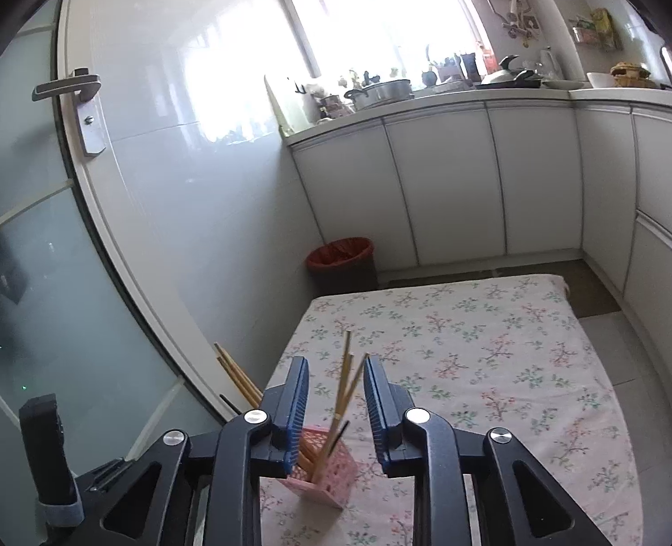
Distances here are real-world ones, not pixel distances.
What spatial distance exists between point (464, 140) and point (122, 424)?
1.22 meters

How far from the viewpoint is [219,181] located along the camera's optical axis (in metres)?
0.69

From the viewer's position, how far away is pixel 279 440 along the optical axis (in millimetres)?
72

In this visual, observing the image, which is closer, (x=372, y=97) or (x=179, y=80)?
(x=179, y=80)

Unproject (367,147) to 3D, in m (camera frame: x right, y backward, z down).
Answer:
(0.119, -0.989, -0.488)

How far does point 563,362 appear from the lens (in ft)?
1.03

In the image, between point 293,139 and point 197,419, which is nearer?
point 197,419

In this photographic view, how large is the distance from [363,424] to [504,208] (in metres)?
0.99

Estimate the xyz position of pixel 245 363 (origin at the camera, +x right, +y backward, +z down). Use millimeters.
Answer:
(-246, -690, 240)

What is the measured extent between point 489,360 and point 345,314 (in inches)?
13.17

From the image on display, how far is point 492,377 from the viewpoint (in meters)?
0.36

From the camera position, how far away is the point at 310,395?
0.45 metres

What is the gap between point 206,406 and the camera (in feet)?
1.37

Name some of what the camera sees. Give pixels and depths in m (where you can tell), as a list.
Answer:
- holder (326, 476): 0.228 m
- glass door (44, 292)
- handle (61, 86)

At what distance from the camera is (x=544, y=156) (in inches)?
30.58

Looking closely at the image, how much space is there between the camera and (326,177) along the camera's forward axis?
109.9cm

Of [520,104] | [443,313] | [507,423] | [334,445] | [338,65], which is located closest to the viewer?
[334,445]

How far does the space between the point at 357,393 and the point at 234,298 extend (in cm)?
43.1
